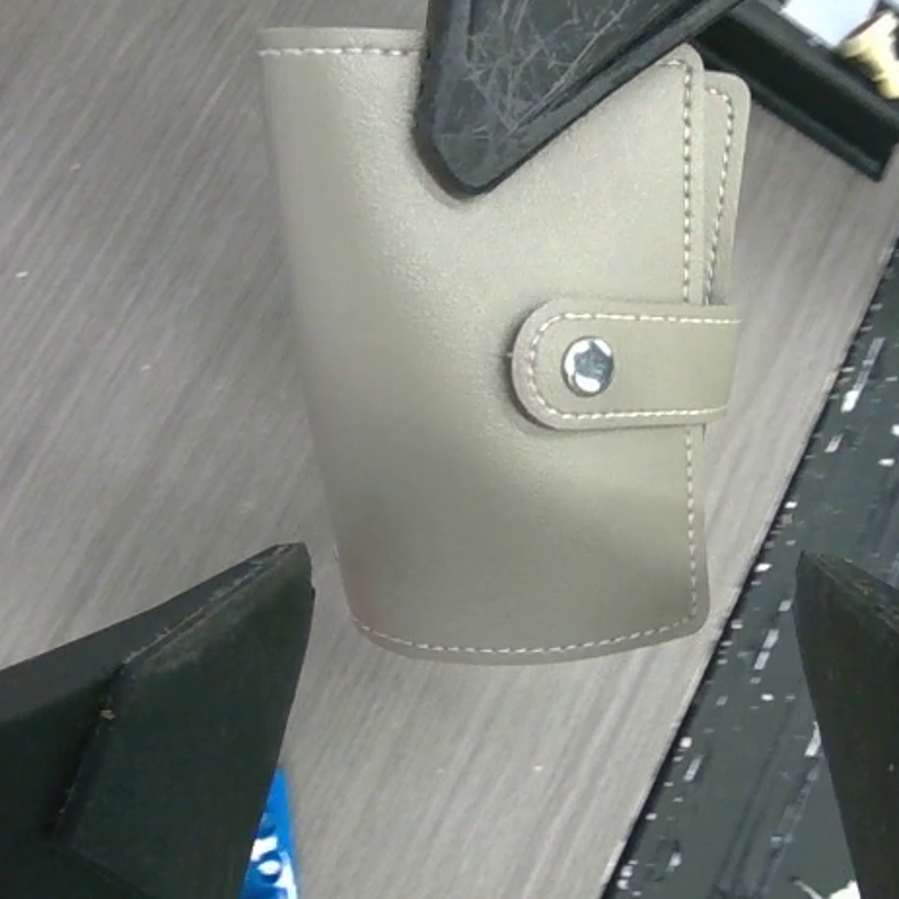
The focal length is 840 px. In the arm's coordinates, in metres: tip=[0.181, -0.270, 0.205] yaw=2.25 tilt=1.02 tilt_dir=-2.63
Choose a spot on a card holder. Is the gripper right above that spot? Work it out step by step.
Card holder: pixel (514, 322)
Going straight down, the gripper lands at: (546, 563)
Gap right in the image ~ -0.008 m
Gap up in the image ~ 0.039 m
Image right, in the arm's axes = (cos(yaw), sin(yaw)) = (cos(2.25), sin(2.25)) = (-0.628, 0.778)
Image up, in the arm's axes = (-sin(yaw), cos(yaw)) = (-0.778, -0.628)
Move = gap right * image right + gap up * image up = -0.008 * (-0.628, 0.778) + 0.039 * (-0.778, -0.628) = (-0.025, -0.031) m
Target = tip + move = (0.181, -0.270) + (-0.025, -0.031) = (0.156, -0.301) m
Length of the move = sqrt((-0.025)**2 + (-0.031)**2) = 0.040 m
Lined up (within 0.02 m)? 0.040 >= 0.02, so no
